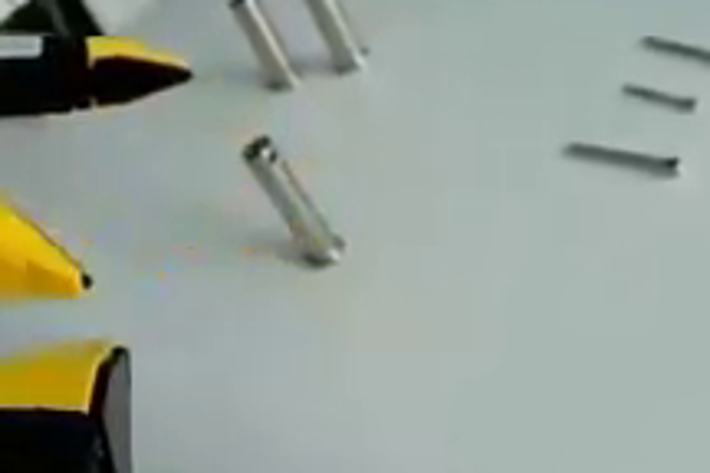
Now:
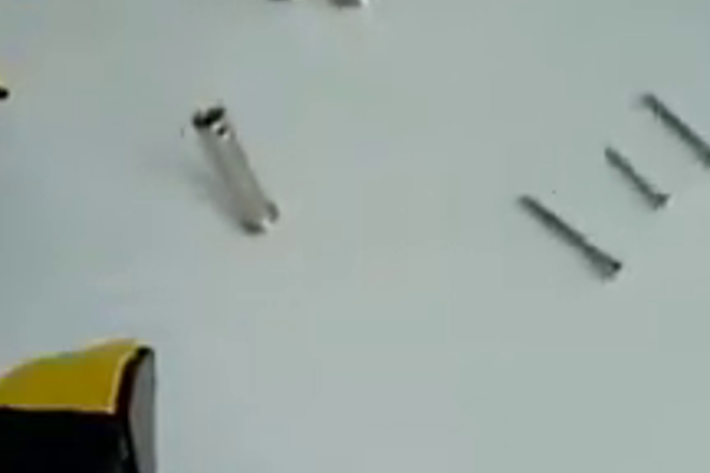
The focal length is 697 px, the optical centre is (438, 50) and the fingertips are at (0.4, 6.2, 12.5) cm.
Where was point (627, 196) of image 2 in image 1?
[658, 110]
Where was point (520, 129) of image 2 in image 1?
[540, 99]
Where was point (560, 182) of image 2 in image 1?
[594, 123]
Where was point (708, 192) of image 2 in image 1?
out of view
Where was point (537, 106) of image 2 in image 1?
[549, 79]
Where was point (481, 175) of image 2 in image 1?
[520, 145]
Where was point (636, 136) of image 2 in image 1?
[646, 68]
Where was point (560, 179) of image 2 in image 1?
[593, 121]
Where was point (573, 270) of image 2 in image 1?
[636, 181]
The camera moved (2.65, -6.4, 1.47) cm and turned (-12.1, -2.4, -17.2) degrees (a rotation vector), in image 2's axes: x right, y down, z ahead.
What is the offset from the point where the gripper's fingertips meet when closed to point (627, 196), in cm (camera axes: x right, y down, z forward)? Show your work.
Match in image 1: (658, 110)
Lens distortion: small
Corrected for the turn = (658, 110) rotated by (12.1, 2.4, 17.2) degrees = (683, 32)
Disparity in y = 32 − 196 = -164 px
Pixels from centre = 32 − 50 = -18 px
Depth = (focal length × move down − pixels from centre × move ahead) / disparity = (697 × (-6.4) − (-18) × 1.47) / (-164) = (-4460.8 − (-26.46)) / (-164) = -4434.34 / (-164) = 27.0 cm
Right of the camera ≈ 7.6 cm
Down from the camera ≈ 5.9 cm
From the fingertips = (right, down, depth) − fingertips = (7.6, 5.9, 27.0) − (0.4, 6.2, 12.5) = (7.2, -0.3, 14.5) cm
Between the fingers? no
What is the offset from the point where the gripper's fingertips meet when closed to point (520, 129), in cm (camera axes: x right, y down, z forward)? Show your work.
Match in image 1: (540, 99)
Lens distortion: small
Corrected for the turn = (540, 99) rotated by (12.1, 2.4, 17.2) degrees = (573, -14)
Disparity in y = -14 − 129 = -143 px
Pixels from centre = -14 − 50 = -64 px
Depth = (focal length × move down − pixels from centre × move ahead) / disparity = (697 × (-6.4) − (-64) × 1.47) / (-143) = (-4460.8 − (-94.08)) / (-143) = -4366.72 / (-143) = 30.5 cm
Right of the camera = (x − centre x) × depth / focal length = (520 − 438) × 30.5 / 697 = 3.6 cm
Down from the camera = (y − centre y) × depth / focal length = (129 − 50) × 30.5 / 697 = 3.5 cm
From the fingertips = (right, down, depth) − fingertips = (3.6, 3.5, 30.5) − (0.4, 6.2, 12.5) = (3.2, -2.7, 18.0) cm
Between the fingers? no
